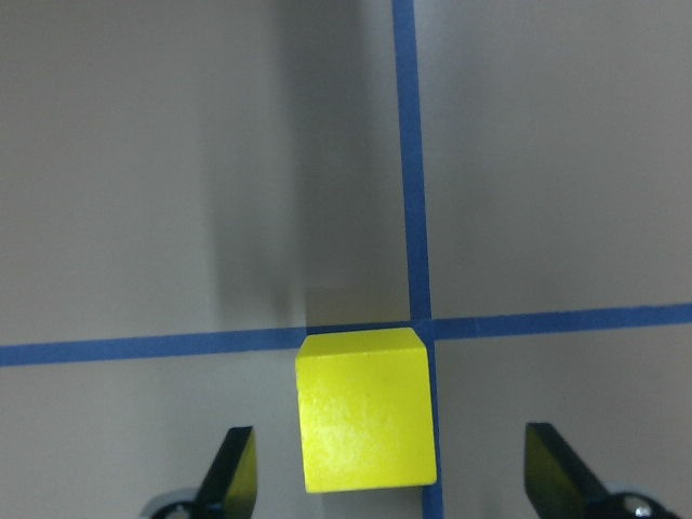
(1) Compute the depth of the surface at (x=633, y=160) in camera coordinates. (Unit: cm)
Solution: 23.1 centimeters.
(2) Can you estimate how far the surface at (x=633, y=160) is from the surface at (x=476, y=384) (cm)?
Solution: 12.6 centimeters.
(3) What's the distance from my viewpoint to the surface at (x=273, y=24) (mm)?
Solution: 229 millimeters.
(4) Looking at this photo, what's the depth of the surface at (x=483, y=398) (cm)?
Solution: 23.4 centimeters.
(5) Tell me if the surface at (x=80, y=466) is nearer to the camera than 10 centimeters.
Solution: No.
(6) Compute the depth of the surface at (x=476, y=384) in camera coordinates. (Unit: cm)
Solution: 23.4 centimeters.
